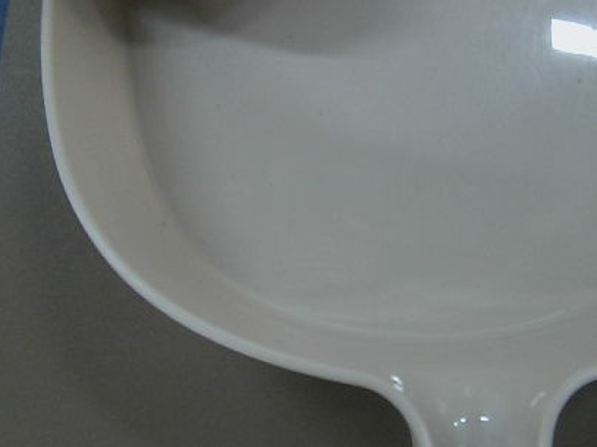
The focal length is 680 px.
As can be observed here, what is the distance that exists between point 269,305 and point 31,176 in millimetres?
90

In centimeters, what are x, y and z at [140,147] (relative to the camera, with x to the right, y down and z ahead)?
(-5.0, -2.4, 22.2)

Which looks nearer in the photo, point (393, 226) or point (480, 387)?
point (480, 387)

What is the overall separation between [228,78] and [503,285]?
111 mm

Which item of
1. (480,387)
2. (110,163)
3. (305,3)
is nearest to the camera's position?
(480,387)

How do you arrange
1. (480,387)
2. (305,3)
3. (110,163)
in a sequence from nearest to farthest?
1. (480,387)
2. (110,163)
3. (305,3)

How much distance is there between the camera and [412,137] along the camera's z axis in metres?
0.221

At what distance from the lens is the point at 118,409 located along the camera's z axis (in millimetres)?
217

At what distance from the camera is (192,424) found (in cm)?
21.4

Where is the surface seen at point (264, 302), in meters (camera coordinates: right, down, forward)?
(-0.010, 0.025, 0.213)

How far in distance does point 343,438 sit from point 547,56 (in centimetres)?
14.1

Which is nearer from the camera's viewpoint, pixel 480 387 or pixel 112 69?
pixel 480 387

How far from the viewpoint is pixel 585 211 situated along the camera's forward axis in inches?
8.38

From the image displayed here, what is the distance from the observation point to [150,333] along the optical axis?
0.220m

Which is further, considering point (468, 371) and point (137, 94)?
point (137, 94)

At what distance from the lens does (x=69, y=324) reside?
0.222 metres

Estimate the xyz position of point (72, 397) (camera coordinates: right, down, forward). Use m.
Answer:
(-0.071, 0.055, 0.218)

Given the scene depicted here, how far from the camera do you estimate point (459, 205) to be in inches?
8.50

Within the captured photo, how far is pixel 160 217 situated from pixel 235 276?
0.029 m

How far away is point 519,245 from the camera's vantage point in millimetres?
212

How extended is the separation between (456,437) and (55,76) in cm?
15.1

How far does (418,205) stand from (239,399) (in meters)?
0.084

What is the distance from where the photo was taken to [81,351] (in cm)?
22.0
